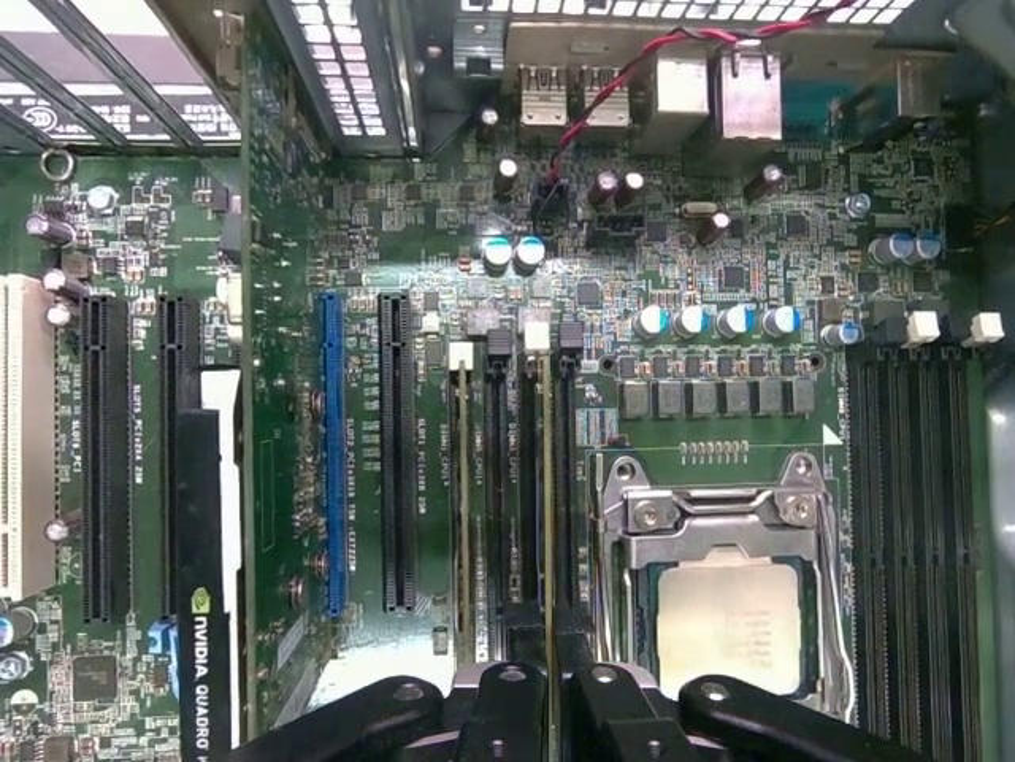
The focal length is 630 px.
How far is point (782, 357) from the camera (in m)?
0.193
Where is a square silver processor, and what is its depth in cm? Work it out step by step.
Pixel: (730, 629)
Endpoints: (657, 623), (799, 619)
Size in the image = sqrt((799 - 657)**2 + (623 - 619)**2) = 142 px
True size ~ 4.3 cm
Depth = focal length * true size / size in the image = 630 * 4.3 / 142 = 19.1 cm
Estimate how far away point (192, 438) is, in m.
0.114
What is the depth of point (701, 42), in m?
0.162
